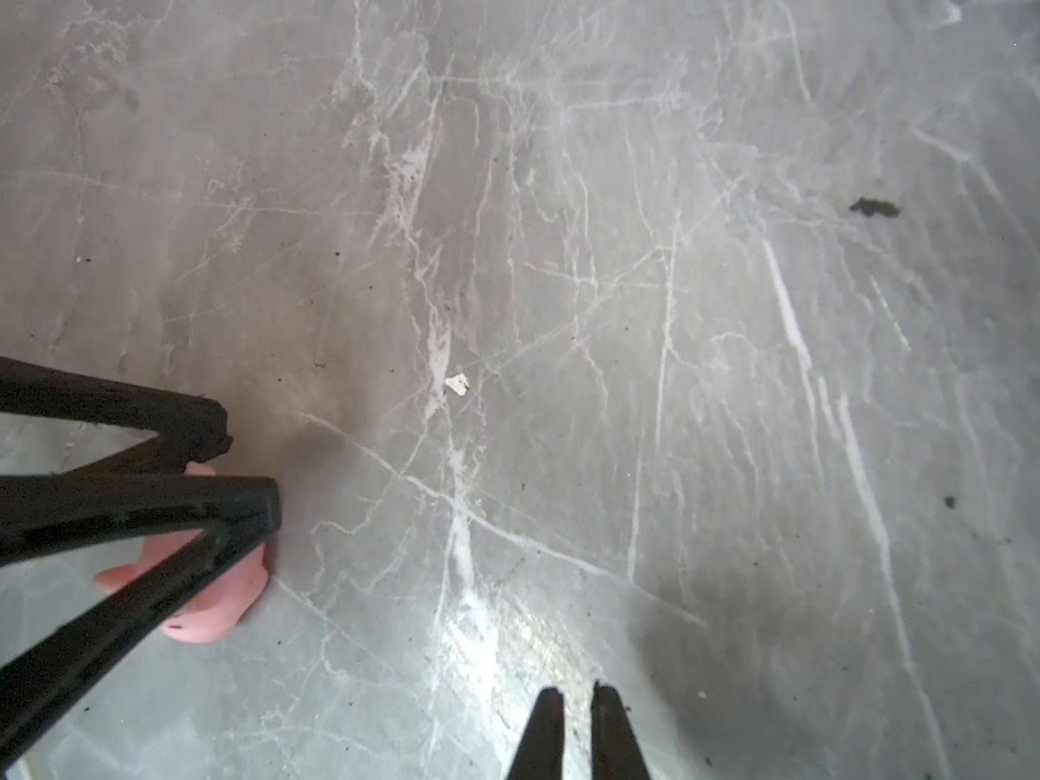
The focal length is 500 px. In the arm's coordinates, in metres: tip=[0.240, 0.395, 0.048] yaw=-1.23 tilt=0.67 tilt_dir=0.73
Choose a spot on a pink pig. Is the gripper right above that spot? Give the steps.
Pink pig: at (205, 619)
Where the gripper would land: (608, 660)
Gap right in the image ≈ -0.119 m
Gap up in the image ≈ 0.005 m
Image right, in the arm's axes = (cos(yaw), sin(yaw)) = (cos(-1.23), sin(-1.23)) = (0.334, -0.942)
Image up, in the arm's axes = (-sin(yaw), cos(yaw)) = (0.942, 0.334)
Move = gap right * image right + gap up * image up = -0.119 * (0.334, -0.942) + 0.005 * (0.942, 0.334) = (-0.035, 0.114) m
Goal = tip + move = (0.240, 0.395) + (-0.035, 0.114) = (0.205, 0.509) m
Length of the move = sqrt((-0.035)^2 + 0.114^2) = 0.119 m
Lined up (within 0.02 m)? 0.119 >= 0.02, so no
